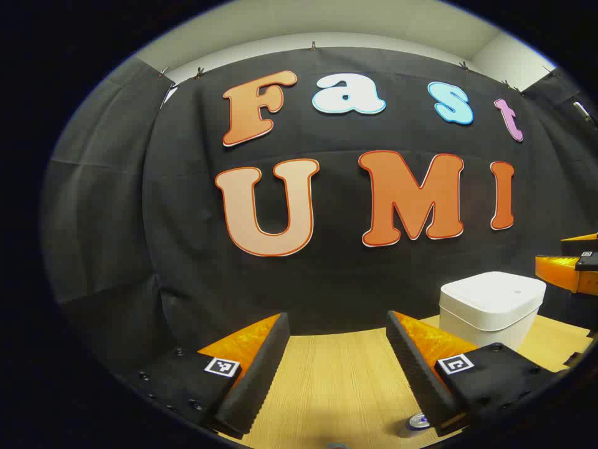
is the surface at [397, 150] behind the surface at [226, 138] depth-wise
True or false?
false
What's the distance to the surface at [294, 302] from the camera position? I need it in cm.
about 61.3 cm
Could you work out the distance between the surface at [379, 103] and the surface at [260, 186]? I need it in cm.
about 49.1 cm
In this picture, how far from the camera is the surface at [379, 103]? I need it in cm.
about 49.5 cm
please estimate depth for the surface at [483, 179]
I need it in cm.
about 44.6 cm
From the camera, how far is the surface at [464, 185]? I need it in cm.
about 46.6 cm
Measure the straight-line distance from the surface at [464, 185] to the surface at [226, 138]. I need it in cm.
about 81.8 cm
Tell me how far into the scene the surface at [260, 186] sits, measured from the camera. I need it in cm.
about 61.2 cm
